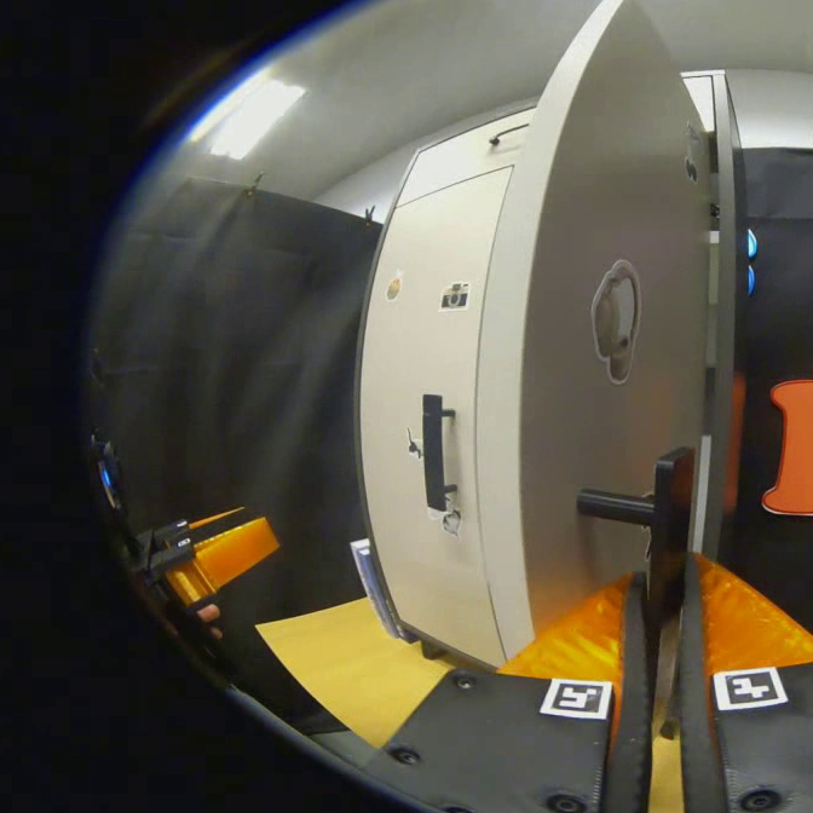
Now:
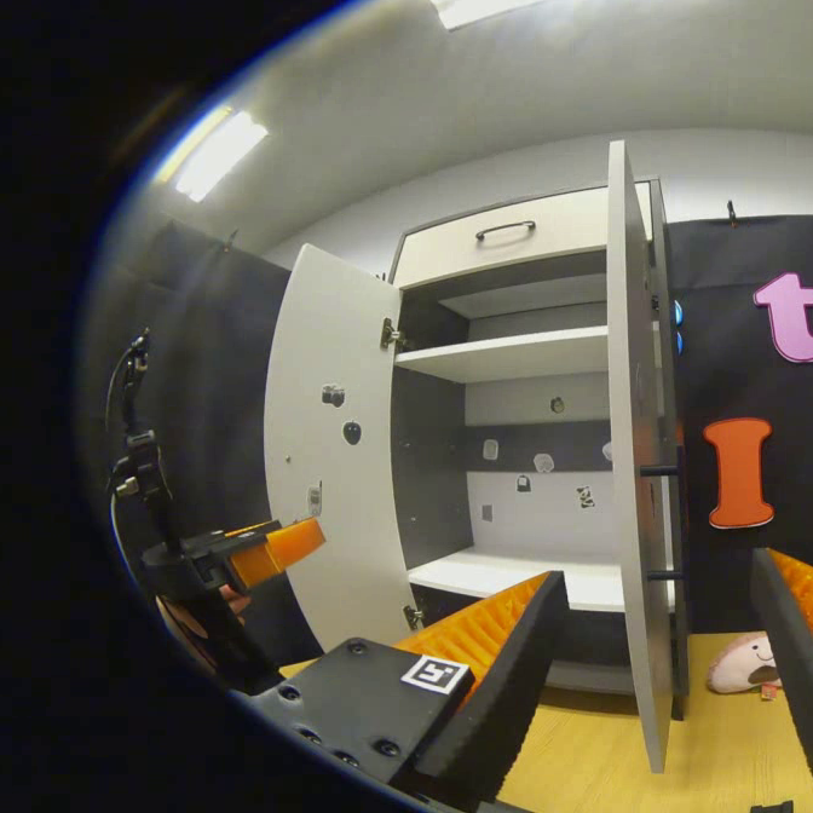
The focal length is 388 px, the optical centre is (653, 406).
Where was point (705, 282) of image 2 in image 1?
[787, 213]
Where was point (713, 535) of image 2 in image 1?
[761, 520]
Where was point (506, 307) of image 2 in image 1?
hidden
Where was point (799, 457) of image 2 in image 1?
out of view
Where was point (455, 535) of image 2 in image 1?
hidden
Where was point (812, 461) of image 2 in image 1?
out of view
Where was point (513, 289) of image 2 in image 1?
hidden
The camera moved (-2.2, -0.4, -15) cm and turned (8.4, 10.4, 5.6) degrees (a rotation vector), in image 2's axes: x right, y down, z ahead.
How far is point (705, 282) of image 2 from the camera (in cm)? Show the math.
In image 1: (787, 213)
Lens distortion: too large to triangulate
Estimated depth ≈ 82.3 cm
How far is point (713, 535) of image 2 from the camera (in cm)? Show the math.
In image 1: (761, 520)
Lens distortion: too large to triangulate
Estimated depth ≈ 75.6 cm
